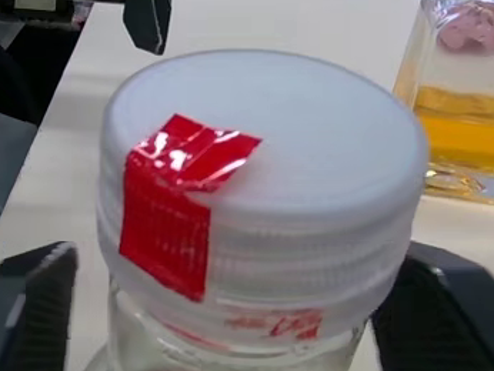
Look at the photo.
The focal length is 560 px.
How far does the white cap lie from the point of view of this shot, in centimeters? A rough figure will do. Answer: 6 centimetres
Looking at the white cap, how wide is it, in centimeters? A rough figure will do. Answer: 4 centimetres
